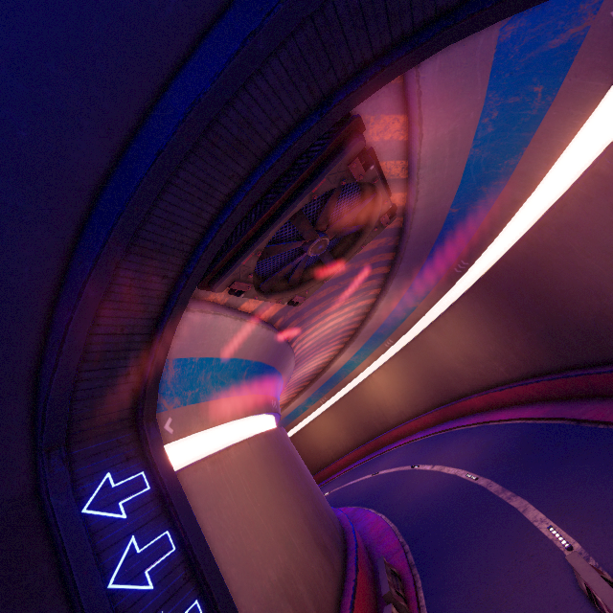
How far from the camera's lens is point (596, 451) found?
11.3 m

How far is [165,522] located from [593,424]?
54.1 ft

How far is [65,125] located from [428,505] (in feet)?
66.9

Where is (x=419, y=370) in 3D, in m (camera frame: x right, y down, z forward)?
(10.83, 6.13, 29.50)

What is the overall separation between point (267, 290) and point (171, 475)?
597cm

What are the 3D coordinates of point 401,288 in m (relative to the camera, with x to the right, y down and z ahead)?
(6.80, -1.26, 21.86)

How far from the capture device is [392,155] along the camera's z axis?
32.0 feet

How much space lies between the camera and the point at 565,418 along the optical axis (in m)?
14.7

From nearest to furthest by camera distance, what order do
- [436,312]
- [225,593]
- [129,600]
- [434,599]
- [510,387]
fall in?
[129,600]
[225,593]
[434,599]
[510,387]
[436,312]

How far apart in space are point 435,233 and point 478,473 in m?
12.5

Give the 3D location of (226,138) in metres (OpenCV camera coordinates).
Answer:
(-1.52, -3.20, 5.83)

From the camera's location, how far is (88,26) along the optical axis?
4.02 m

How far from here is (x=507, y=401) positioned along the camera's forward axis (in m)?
21.1

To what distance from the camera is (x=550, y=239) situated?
1186cm

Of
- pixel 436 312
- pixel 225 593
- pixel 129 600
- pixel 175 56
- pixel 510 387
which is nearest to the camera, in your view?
pixel 175 56

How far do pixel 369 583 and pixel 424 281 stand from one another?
16397mm

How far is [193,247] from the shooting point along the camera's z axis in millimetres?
7332

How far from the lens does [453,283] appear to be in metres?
19.5

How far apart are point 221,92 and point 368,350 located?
1209 inches

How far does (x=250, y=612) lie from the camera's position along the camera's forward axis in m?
7.65

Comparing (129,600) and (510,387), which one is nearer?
(129,600)

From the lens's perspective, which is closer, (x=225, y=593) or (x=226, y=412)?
(x=225, y=593)

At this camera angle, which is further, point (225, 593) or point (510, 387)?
point (510, 387)
